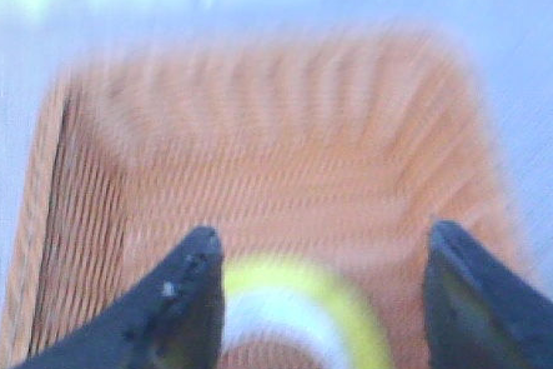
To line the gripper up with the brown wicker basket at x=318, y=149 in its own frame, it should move 0.1 cm right and 8.3 cm down.
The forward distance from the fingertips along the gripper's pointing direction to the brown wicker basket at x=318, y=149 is 26.6 cm.
